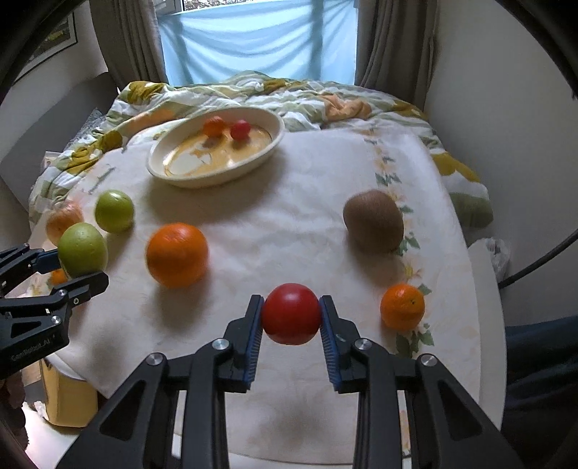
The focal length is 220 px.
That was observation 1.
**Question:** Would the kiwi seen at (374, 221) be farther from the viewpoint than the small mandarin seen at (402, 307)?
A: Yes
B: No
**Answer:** A

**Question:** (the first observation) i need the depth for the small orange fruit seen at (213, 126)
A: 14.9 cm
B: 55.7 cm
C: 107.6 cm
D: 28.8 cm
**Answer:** D

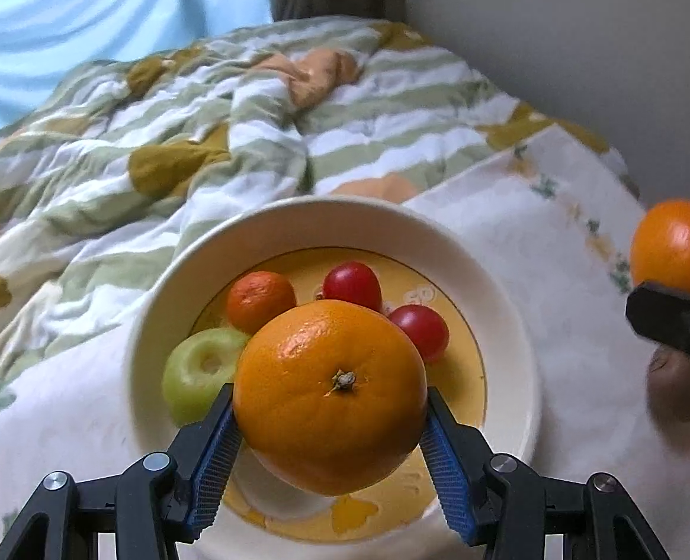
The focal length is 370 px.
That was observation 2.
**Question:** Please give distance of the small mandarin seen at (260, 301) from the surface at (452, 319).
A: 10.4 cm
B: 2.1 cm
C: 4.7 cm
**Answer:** A

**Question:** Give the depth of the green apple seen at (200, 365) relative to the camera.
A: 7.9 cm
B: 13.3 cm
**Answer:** B

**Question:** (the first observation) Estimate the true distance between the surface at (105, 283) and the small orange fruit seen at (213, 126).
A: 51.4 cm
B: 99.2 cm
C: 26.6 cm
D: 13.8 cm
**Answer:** C

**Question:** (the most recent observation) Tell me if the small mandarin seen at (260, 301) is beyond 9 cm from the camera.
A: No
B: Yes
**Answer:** B

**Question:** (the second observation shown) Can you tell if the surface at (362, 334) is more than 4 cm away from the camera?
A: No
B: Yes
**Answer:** B

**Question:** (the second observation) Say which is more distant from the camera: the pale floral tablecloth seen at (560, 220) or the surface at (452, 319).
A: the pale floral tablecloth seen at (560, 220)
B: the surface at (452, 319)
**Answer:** A

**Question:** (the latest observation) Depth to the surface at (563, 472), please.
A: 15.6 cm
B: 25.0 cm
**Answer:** A

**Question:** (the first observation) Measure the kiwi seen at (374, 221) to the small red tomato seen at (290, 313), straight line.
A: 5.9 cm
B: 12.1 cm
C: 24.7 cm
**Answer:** B

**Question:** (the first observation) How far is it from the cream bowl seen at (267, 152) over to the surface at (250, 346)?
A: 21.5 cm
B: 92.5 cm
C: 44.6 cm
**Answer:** A

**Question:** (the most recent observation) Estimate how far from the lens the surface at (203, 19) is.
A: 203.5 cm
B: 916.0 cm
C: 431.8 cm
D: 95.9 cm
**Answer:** D

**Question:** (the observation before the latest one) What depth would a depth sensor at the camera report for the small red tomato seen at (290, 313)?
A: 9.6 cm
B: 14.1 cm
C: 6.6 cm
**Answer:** A

